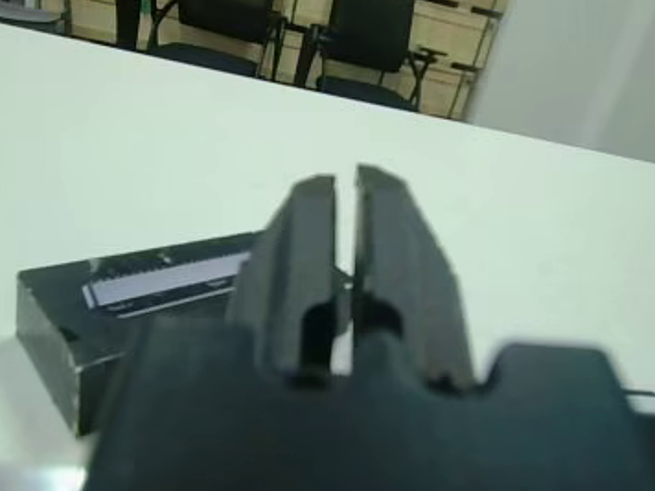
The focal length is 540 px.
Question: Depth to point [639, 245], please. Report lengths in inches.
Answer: 16.8 in.

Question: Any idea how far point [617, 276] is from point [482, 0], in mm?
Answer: 2790 mm.

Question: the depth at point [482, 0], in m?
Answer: 2.757 m.

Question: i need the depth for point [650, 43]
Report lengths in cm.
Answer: 259.4 cm.

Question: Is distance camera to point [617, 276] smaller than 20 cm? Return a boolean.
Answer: False

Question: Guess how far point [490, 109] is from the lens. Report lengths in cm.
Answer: 277.6 cm.

